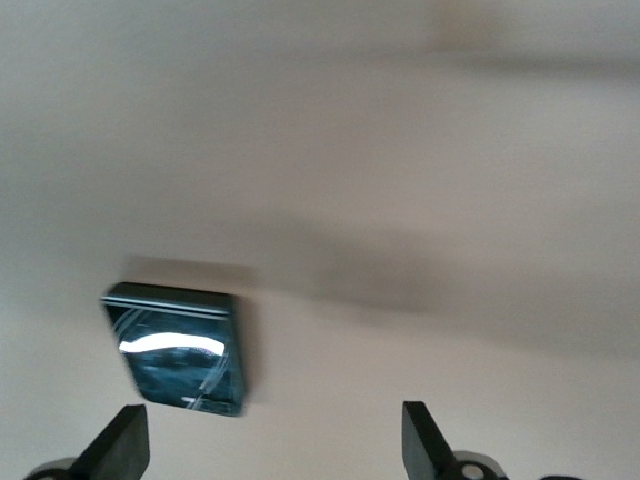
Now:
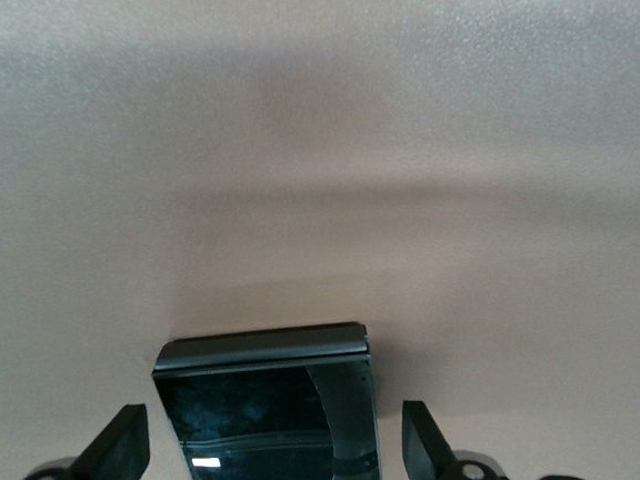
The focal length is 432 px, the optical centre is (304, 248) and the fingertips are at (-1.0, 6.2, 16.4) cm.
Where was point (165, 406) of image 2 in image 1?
[108, 322]
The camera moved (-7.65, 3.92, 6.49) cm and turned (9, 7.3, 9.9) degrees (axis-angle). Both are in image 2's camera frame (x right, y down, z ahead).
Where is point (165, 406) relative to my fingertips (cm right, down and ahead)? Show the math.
Match in image 1: (108, 322)
Lens distortion: small
Without the rotation = (108, 322) rotated by (-9, -7.3, -9.9) degrees = (50, 445)
Parallax in x = 50 - 165 = -115 px
Pixels from centre = 50 - 304 = -254 px
Depth = (focal length · move right - pixels from centre · move ahead) / parallax = (432 · (-7.65) - (-254) · 6.49) / (-115) = (-3304.8 - (-1648.46)) / (-115) = -1656.34 / (-115) = 14.4 cm
Right of the camera = (x - centre x) · depth / focal length = (165 - 304) · 14.4 / 432 = -4.6 cm
Down from the camera = (y - centre y) · depth / focal length = (406 - 248) · 14.4 / 432 = 5.3 cm
Offset = (right, down, depth) - fingertips = (-4.6, 5.3, 14.4) - (-1.0, 6.2, 16.4) = (-3.6, -0.9, -2.0) cm
Between the fingers? maybe
